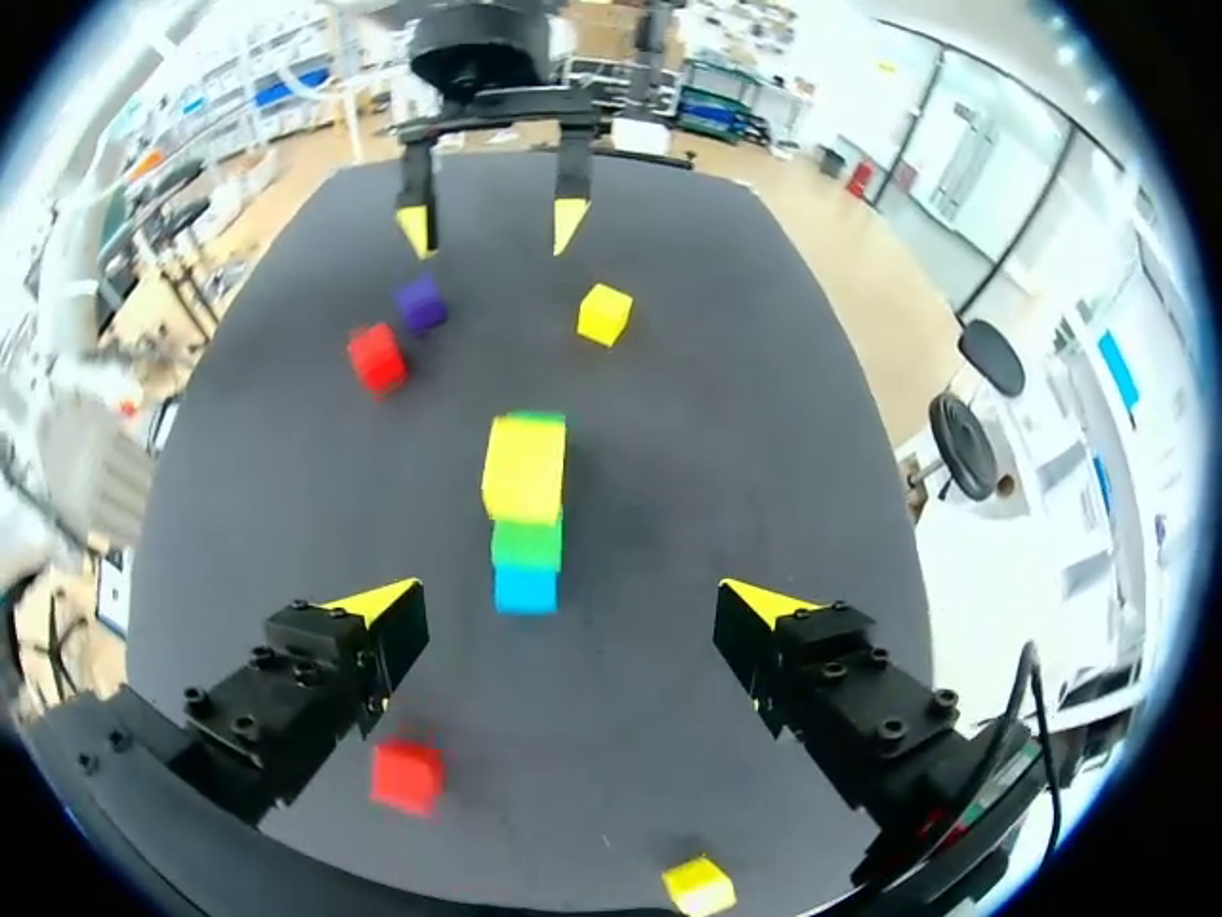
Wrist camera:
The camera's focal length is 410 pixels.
width (the yellow cube at 604,310)	3.6 cm
camera-to-purple cube at 422,306 distance	27.6 cm
proximity winner the yellow cube at 604,310 vs the red cube at 379,363	the red cube
measured distance the red cube at 379,363 to the purple cube at 422,306	5.9 cm
true distance the blue cube at 527,591 to the yellow cube at 604,310	20.3 cm
